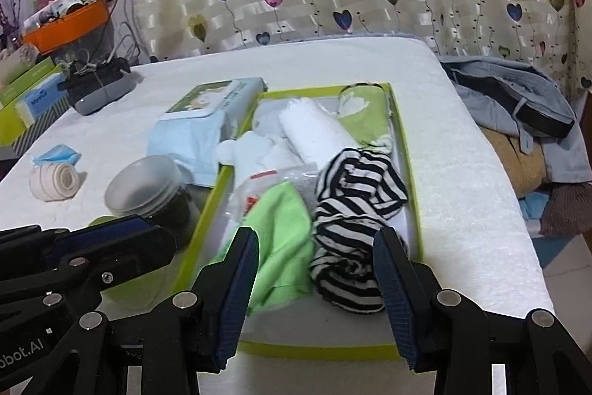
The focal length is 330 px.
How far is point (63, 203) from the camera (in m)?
0.32
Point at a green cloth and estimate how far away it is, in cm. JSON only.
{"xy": [281, 220], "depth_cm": 20.6}
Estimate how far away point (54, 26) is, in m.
0.65
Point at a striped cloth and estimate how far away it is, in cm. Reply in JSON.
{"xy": [360, 190], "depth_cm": 21.7}
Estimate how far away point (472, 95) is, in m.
0.62
